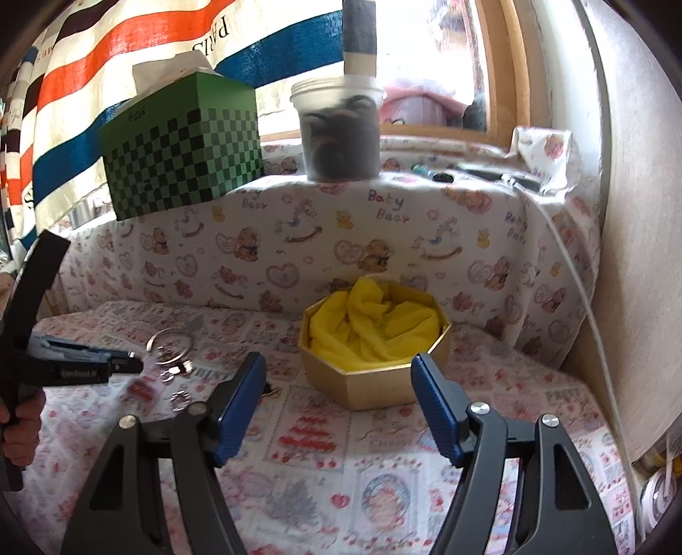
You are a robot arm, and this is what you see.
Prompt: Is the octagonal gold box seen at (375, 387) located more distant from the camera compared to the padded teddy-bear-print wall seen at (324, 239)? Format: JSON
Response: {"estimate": false}

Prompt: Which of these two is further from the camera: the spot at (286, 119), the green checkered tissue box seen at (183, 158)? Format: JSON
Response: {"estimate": "spot at (286, 119)"}

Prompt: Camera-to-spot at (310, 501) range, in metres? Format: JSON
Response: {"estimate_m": 0.116}

